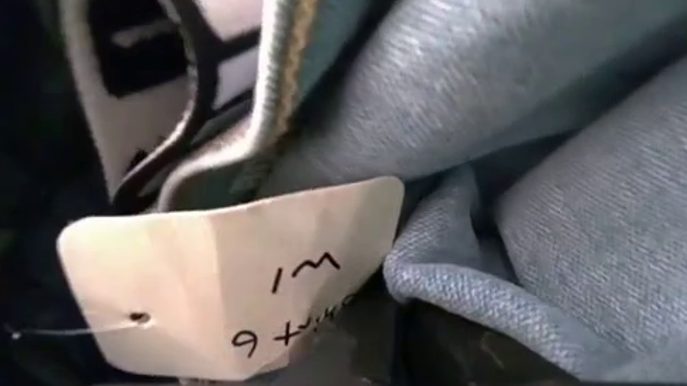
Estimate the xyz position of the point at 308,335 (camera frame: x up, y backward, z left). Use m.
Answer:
(-0.025, -0.079, 0.006)

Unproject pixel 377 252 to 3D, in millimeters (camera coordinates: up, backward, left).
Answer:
(-11, -84, -6)

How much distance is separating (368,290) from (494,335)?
2.5 cm

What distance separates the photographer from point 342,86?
0.078 metres

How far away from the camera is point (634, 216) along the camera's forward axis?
78 mm

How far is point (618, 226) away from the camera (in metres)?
0.079

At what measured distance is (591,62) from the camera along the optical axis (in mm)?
75

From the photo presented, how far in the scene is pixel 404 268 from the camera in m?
0.081

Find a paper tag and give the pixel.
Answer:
[233,275]

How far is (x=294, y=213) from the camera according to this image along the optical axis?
0.071m

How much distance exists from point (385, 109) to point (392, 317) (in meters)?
0.035

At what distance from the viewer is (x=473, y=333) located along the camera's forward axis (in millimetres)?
69

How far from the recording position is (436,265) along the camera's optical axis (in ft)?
0.259
